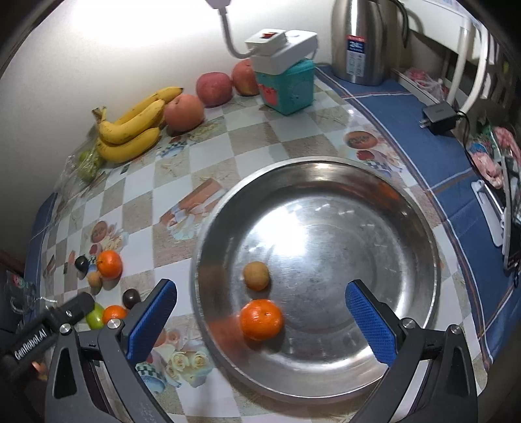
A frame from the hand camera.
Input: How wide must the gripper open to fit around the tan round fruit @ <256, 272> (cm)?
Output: 2.3 cm
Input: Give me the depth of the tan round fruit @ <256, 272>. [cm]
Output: 17.2 cm
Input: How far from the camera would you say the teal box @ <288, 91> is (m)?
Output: 0.247 m
